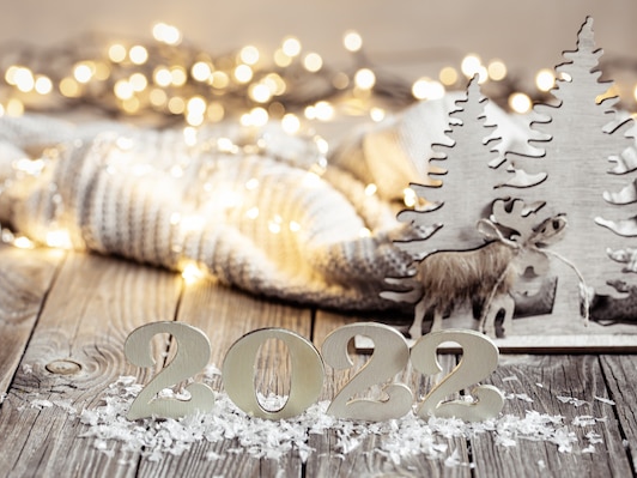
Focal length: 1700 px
**Question:** Hey, how wide's the digit 0 at [298, 377]? Use centimetres. A rough figure will do. Say it as you would aloud.
**Answer:** Four centimetres.

**Question:** Determine whether the digit 2 at [171, 371] is narrower than 3 centimetres. (yes/no)
**Answer:** No.

**Question:** Counting whichever dimension is longest, which is bigger, the wooden number 2022 at [315, 373] or the wooden reindeer figurine at [486, 268]?
**Answer:** The wooden number 2022.

